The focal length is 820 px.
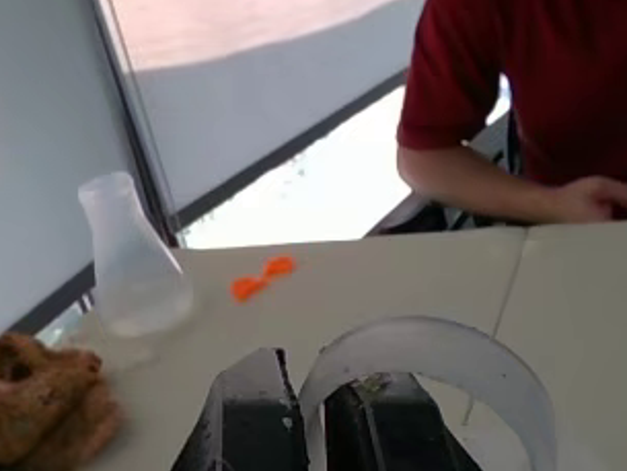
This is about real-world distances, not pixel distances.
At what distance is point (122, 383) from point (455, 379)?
0.57 metres

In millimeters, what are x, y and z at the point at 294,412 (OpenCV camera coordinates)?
(-2, 17, 77)

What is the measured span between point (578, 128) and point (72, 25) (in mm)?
630

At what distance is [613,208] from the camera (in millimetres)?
945

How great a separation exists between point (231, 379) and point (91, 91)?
3.411 ft

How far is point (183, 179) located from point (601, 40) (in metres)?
0.58

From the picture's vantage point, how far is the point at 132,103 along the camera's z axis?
1.11 metres

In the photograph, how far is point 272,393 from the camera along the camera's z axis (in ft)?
0.26

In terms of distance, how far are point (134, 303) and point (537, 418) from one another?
61.8cm

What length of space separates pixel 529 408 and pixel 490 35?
989 mm

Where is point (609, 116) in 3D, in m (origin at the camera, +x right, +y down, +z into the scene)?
(0.335, -0.134, 0.987)

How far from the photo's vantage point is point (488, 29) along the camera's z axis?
1025 mm

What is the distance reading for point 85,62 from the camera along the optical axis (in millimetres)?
1050

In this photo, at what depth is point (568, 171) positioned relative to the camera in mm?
1051

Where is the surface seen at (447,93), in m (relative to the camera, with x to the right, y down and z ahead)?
(0.166, -0.178, 1.077)

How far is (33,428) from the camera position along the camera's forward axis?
526mm

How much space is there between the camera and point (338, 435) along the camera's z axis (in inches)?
3.23

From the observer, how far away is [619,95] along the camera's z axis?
38.22 inches
